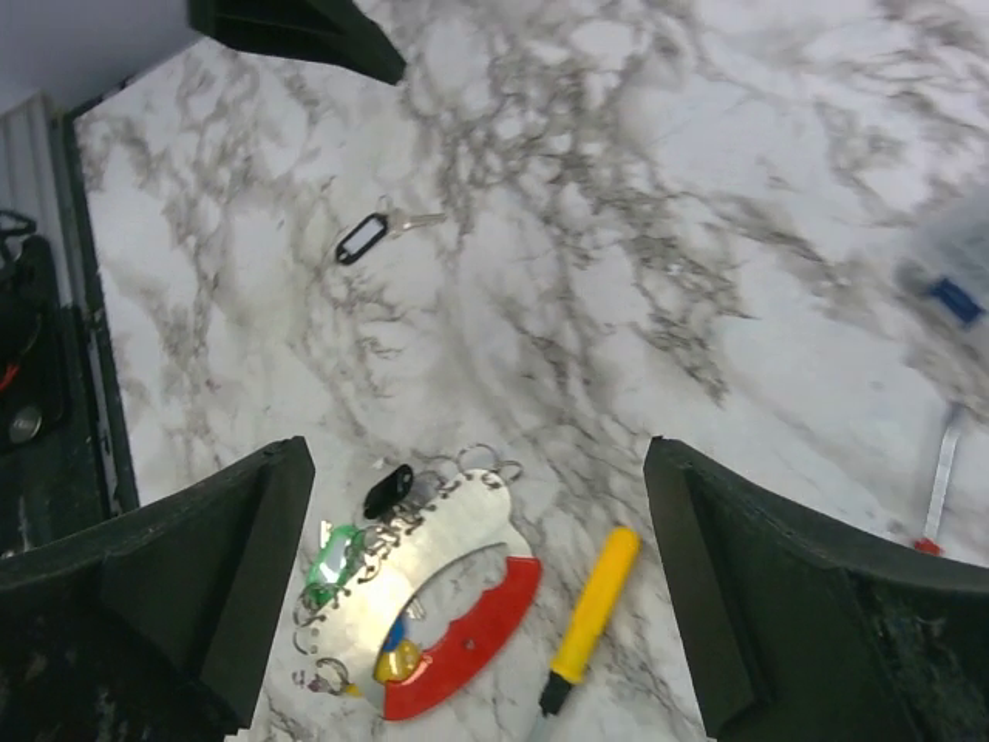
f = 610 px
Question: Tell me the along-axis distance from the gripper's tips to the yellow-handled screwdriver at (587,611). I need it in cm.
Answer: 2.7 cm

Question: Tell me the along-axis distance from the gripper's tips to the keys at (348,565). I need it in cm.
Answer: 6.9 cm

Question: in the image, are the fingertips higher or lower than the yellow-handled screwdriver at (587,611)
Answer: higher

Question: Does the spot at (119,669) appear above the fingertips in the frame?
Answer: no

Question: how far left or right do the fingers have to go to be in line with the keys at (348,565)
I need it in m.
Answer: left by 0.086 m

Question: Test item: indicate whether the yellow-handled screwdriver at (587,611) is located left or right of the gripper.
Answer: right

